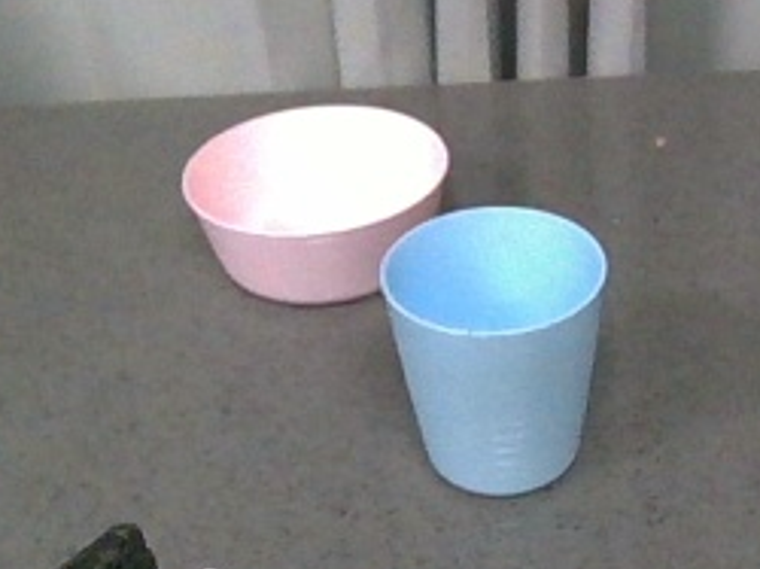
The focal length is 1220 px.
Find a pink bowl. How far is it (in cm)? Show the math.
Position in the image: (302, 193)
Edges: (186, 203), (436, 203)
Apparent size = 436 − 186 = 250 px
Physical size ≈ 11.2 cm
Distance from the camera = focal length × physical size ÷ apparent size = 1220 × 11.2 ÷ 250 = 54.7 cm
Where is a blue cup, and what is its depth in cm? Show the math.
Position in the image: (494, 290)
Edges: (494, 208), (494, 494)
Apparent size = 494 − 208 = 286 px
Physical size ≈ 10.3 cm
Distance from the camera = focal length × physical size ÷ apparent size = 1220 × 10.3 ÷ 286 = 43.9 cm
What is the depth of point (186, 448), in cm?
45.5
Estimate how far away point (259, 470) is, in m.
0.444
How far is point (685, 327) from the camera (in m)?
0.516
